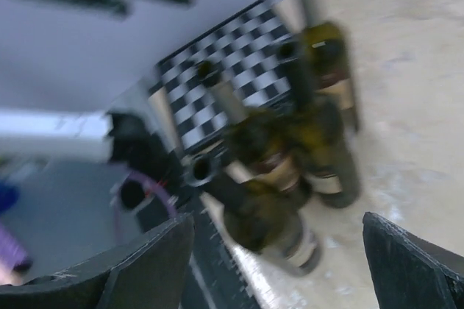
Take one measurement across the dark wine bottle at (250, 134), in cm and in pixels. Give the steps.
Real size ≈ 6.3 cm
Opposite edges: (227, 146), (276, 122)
Apparent size = sqrt((276 - 227)^2 + (146 - 122)^2) = 55 px
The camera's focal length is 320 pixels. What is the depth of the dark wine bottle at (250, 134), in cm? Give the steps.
Depth = focal length * real size / apparent size = 320 * 6.3 / 55 = 36.7 cm
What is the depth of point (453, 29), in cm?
57.8
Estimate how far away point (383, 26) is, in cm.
63.2
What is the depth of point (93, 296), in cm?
7.2
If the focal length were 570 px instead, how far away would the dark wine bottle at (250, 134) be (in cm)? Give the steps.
Depth = focal length * real size / apparent size = 570 * 6.3 / 55 = 65.3 cm
